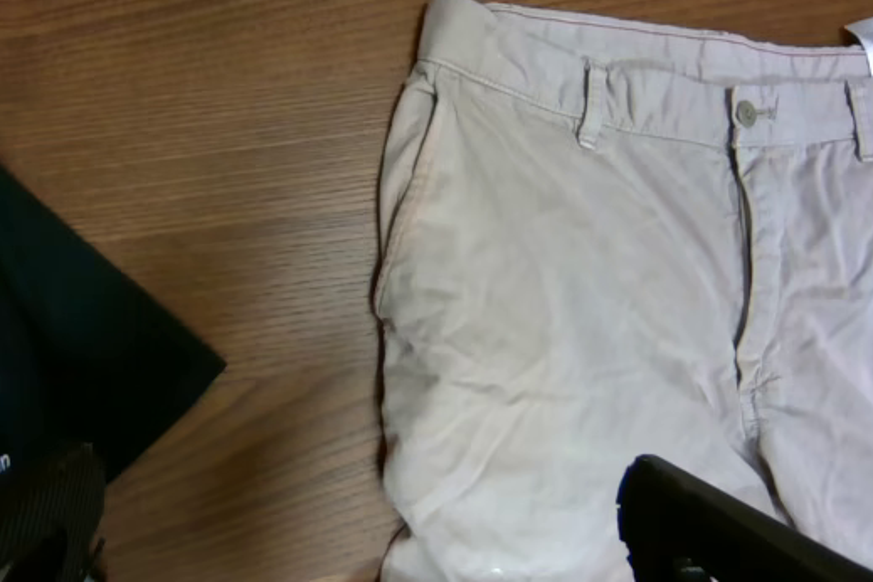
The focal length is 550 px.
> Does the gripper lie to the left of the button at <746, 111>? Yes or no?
Yes
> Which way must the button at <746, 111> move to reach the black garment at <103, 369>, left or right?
Left
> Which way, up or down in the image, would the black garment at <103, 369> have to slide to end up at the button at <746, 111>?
Up
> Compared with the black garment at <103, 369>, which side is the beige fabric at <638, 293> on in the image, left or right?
Right
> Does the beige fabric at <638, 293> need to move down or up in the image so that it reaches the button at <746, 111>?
Up
